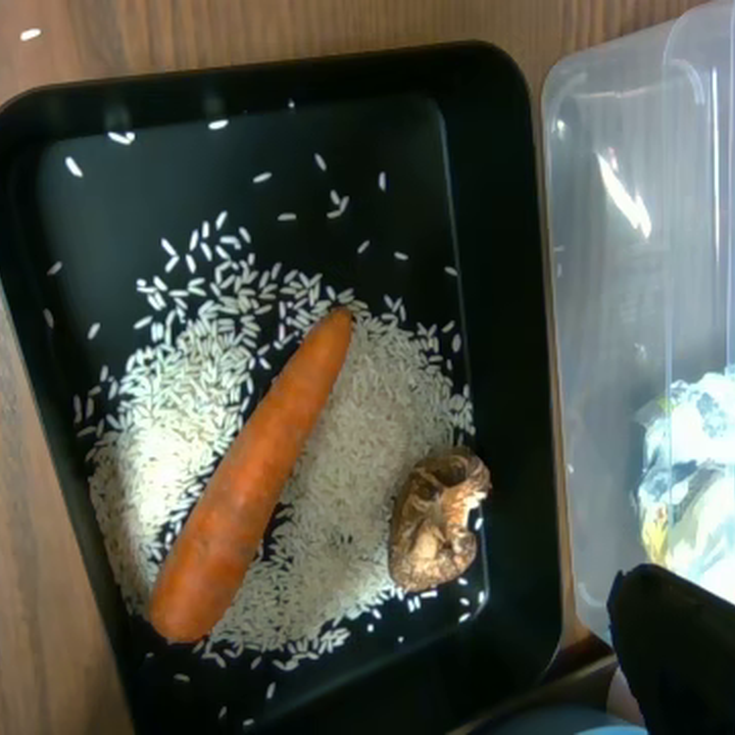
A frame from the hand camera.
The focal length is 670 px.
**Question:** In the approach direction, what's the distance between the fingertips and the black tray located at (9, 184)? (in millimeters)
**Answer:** 139 millimeters

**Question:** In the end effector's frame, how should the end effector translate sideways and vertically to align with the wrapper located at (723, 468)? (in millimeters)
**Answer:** Right 210 millimeters and down 115 millimeters

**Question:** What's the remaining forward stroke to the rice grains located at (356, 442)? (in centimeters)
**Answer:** 16.1 centimeters

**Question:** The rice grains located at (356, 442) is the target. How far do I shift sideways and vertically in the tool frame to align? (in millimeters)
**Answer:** Right 23 millimeters and down 75 millimeters

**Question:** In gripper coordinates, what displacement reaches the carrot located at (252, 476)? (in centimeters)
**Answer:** Left 1.7 centimeters, down 6.8 centimeters and forward 12.7 centimeters

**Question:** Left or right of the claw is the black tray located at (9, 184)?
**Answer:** Left

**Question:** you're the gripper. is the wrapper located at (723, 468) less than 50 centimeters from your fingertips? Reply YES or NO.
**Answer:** YES

